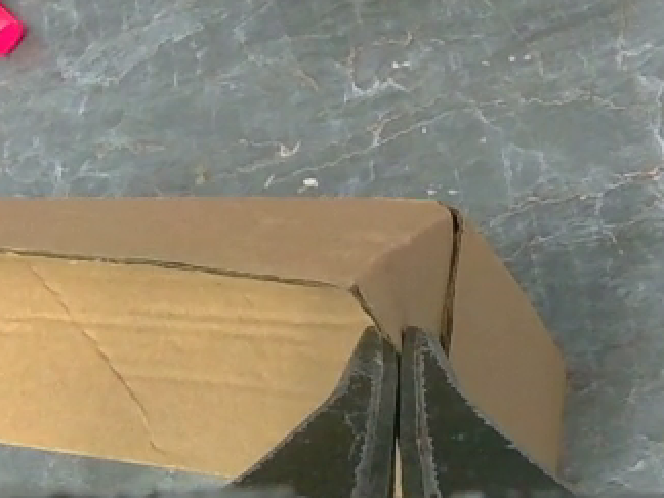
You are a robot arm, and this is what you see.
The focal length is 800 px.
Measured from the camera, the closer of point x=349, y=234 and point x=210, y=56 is point x=349, y=234.
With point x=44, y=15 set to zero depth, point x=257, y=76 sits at -8.2 centimetres.
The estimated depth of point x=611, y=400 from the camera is 31.7 centimetres.
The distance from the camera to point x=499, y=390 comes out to 22.1 centimetres.
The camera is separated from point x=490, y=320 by 20.8 centimetres.
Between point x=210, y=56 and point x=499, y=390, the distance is 30.3 centimetres.
